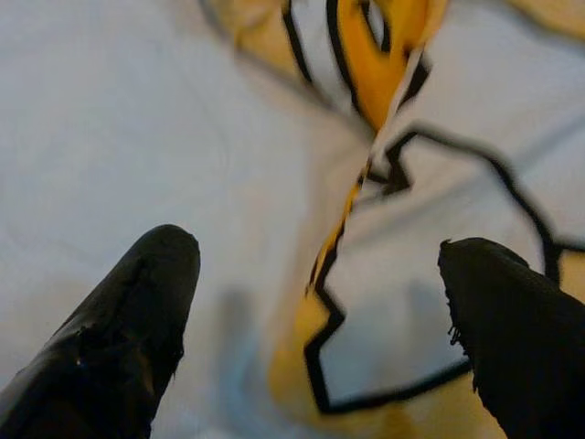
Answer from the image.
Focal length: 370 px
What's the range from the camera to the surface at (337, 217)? I'd estimate 168 mm.
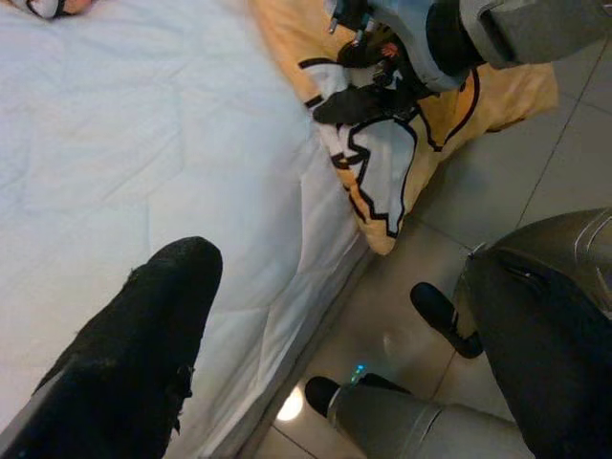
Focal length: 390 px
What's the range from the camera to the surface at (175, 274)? I'd estimate 80 mm.
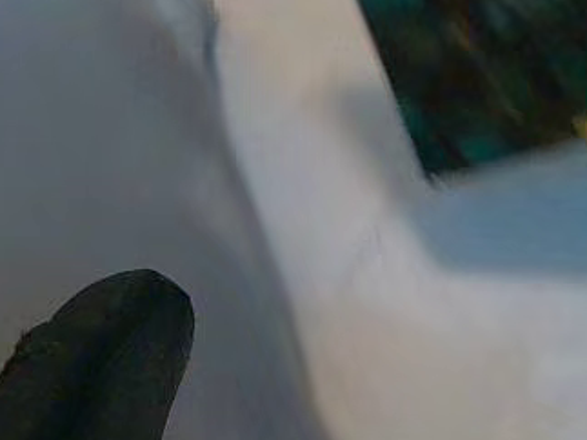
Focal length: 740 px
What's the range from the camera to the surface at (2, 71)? I'd estimate 255 mm.
